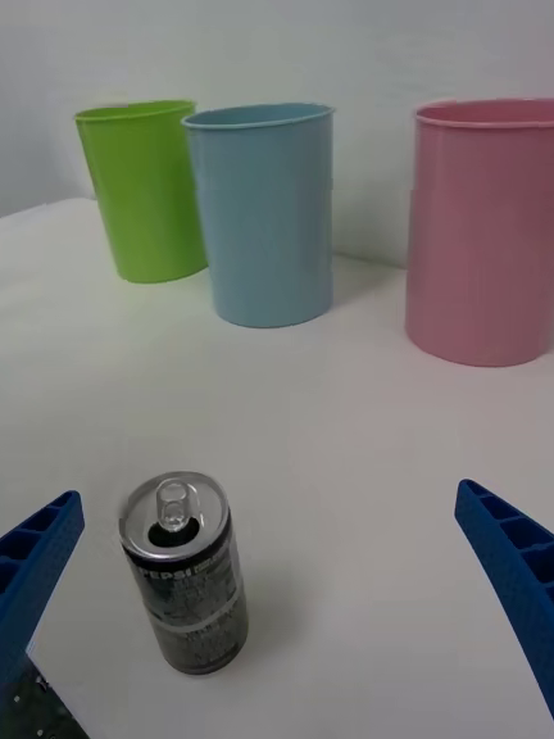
Check: the can at (186, 572) nearer than 0.1m to camera? no
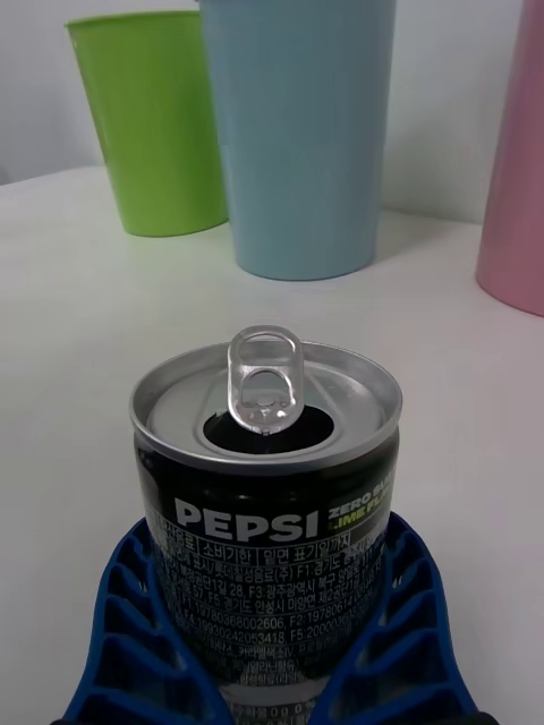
Check: the point at (519, 231) nearer than 0.62m to camera? yes
